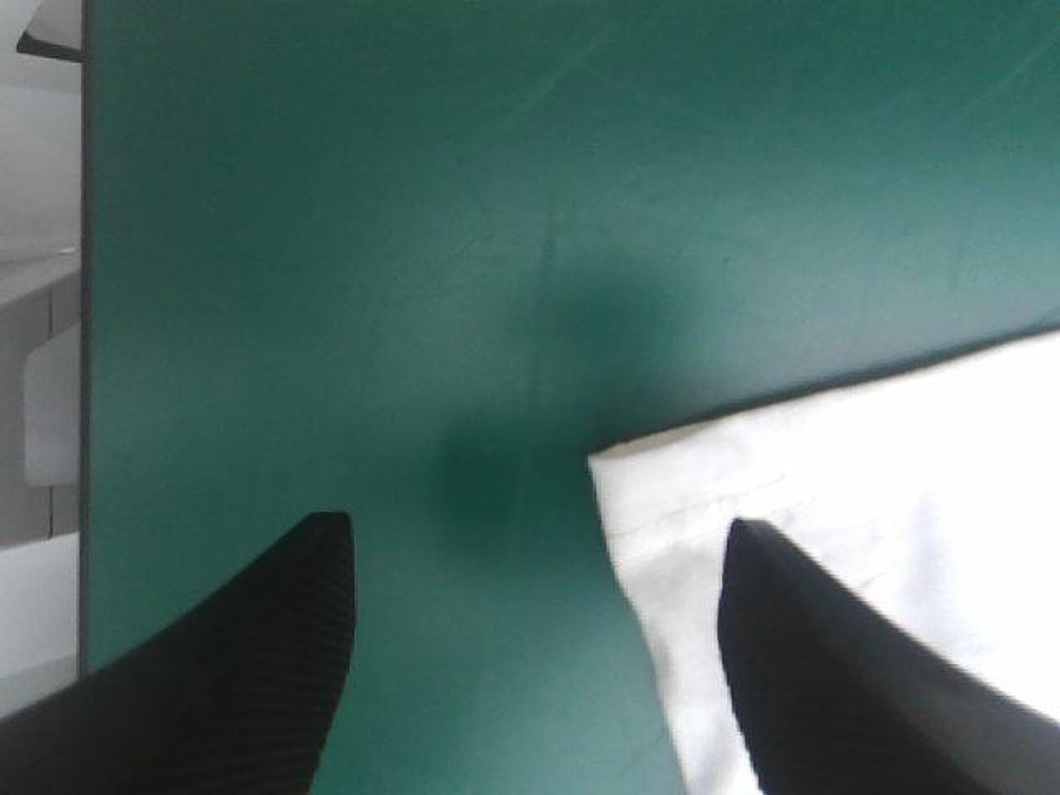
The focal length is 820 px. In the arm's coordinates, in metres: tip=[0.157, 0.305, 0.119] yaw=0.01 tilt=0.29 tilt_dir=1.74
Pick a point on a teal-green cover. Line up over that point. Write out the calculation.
Teal-green cover: at (332, 199)
Where the gripper would land: (544, 503)
Error right in the picture ≈ -0.043 m
Error up in the picture ≈ 0.059 m
Picture right, in the arm's axes = (cos(yaw), sin(yaw)) = (cos(0.01), sin(0.01)) = (1.000, 0.010)
Picture up, in the arm's axes = (-sin(yaw), cos(yaw)) = (-0.010, 1.000)
Move = error right × picture right + error up × picture up = -0.043 × (1.000, 0.010) + 0.059 × (-0.010, 1.000) = (-0.044, 0.059) m
Goal = tip + move = (0.157, 0.305) + (-0.044, 0.059) = (0.113, 0.364) m
Length of the move = √((-0.044)² + 0.059²) = 0.074 m
Lined up to begin with (within 0.02 m)? 0.074 ≥ 0.02, so no
